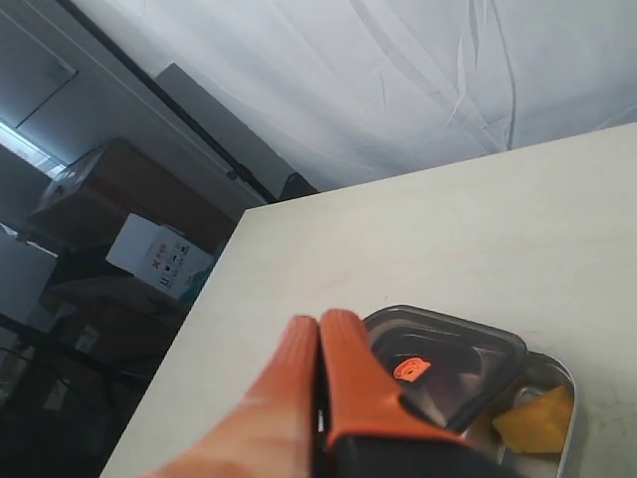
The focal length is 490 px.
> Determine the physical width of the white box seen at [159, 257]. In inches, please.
8.1 in
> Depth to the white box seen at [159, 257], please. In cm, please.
171.0 cm
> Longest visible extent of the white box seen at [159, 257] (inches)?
12.2 in
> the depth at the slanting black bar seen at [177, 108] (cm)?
104.5 cm
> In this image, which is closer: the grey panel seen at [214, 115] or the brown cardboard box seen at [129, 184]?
The grey panel
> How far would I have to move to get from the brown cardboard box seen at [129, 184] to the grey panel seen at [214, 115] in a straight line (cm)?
96.5 cm
